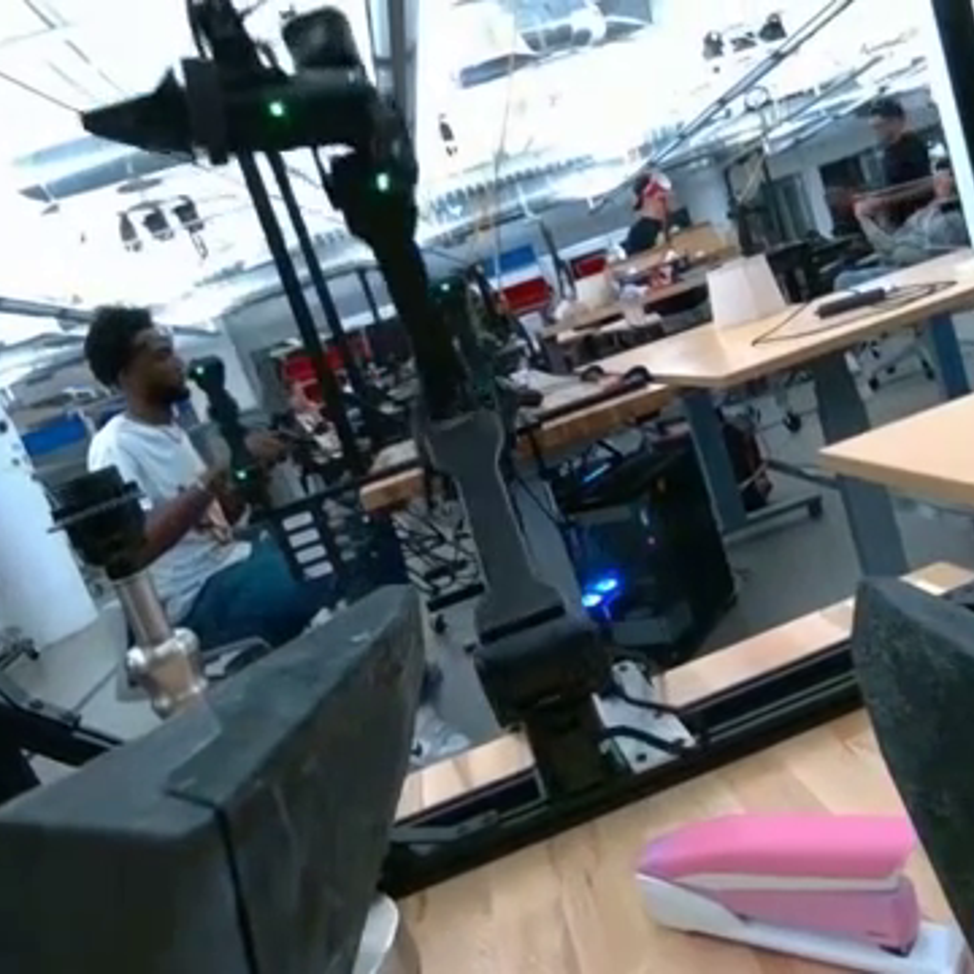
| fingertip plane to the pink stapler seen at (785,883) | 22.7 centimeters |
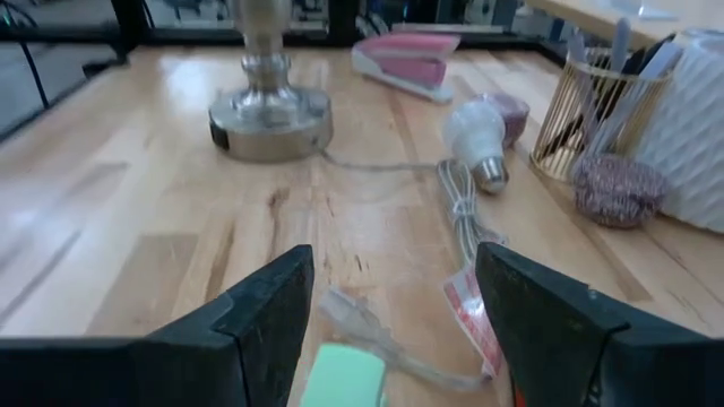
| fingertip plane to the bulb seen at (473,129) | 23.5 centimeters |
